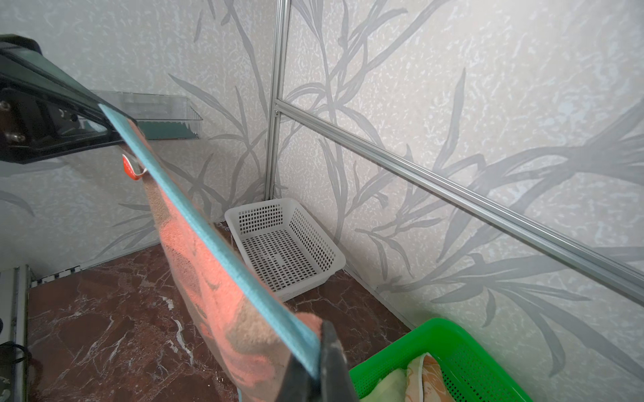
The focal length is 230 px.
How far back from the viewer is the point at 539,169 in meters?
0.403

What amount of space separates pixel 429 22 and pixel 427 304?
0.636 metres

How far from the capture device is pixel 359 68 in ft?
1.967

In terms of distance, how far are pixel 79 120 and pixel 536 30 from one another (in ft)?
2.013

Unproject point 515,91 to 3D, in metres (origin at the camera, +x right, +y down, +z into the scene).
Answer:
(0.357, -0.184, 0.401)

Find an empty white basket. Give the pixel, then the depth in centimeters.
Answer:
(278, 250), 77.5 centimeters

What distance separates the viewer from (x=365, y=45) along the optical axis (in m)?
0.573

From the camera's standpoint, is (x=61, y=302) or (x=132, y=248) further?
(x=132, y=248)

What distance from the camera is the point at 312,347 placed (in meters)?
0.076

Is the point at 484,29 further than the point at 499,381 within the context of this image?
No

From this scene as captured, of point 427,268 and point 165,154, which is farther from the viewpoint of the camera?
point 165,154

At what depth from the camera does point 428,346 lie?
0.556 m

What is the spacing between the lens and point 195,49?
0.622 meters

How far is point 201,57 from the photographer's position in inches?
25.18

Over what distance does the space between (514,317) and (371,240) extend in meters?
0.357

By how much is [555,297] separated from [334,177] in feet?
1.857

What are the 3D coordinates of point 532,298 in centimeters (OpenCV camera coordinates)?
(44.1, 18.2, 45.7)

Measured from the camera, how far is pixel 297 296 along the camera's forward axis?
2.147ft
